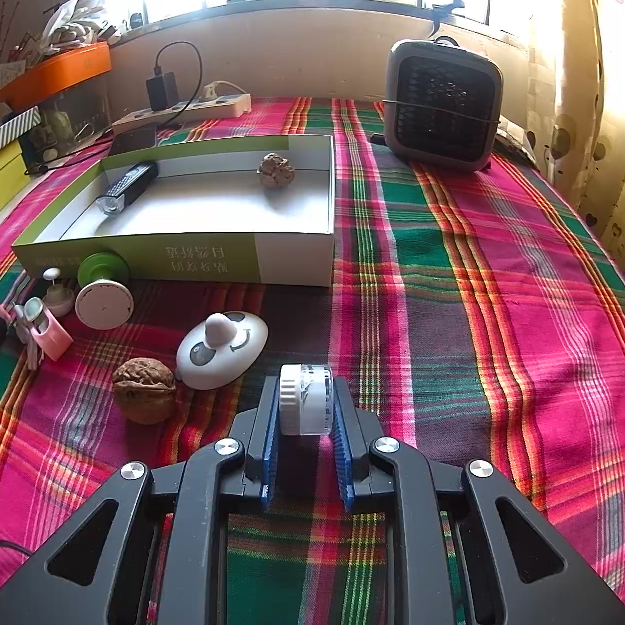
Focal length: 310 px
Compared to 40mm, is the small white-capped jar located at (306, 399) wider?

no

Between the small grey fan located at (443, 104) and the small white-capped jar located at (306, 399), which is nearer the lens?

Going with the small white-capped jar.

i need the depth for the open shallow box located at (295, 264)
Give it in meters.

Its depth is about 0.156m.

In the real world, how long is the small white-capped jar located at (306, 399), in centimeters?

2.6cm, roughly.

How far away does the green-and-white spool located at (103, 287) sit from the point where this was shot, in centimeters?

It's roughly 13.4cm from the lens.

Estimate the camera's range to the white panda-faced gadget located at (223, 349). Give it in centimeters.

Around 11.9cm.

